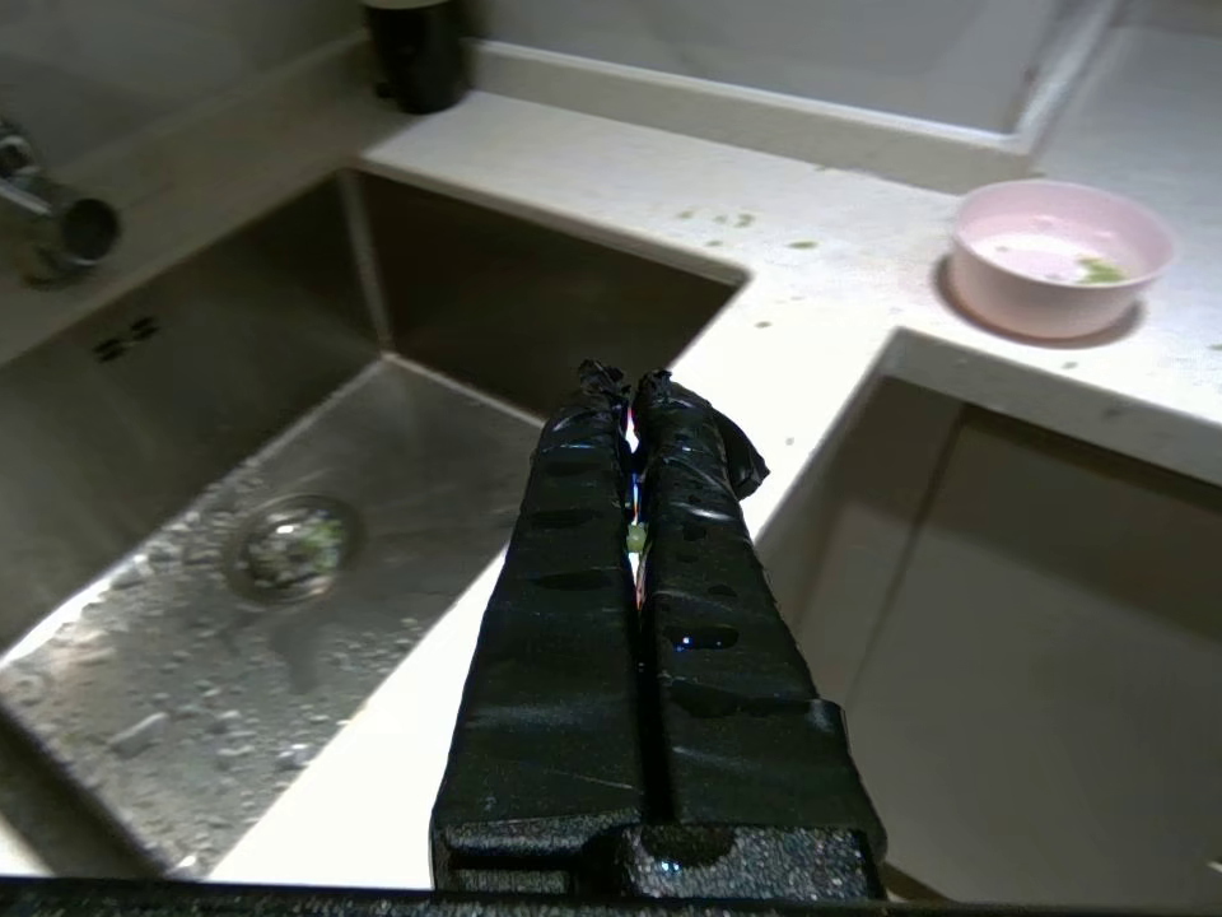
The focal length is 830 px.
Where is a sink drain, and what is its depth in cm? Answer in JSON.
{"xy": [299, 533], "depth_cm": 71.3}
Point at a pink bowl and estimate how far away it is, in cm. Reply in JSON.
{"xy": [1063, 250], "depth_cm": 52.7}
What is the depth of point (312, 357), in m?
0.789
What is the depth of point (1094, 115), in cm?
69.3
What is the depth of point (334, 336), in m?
0.804
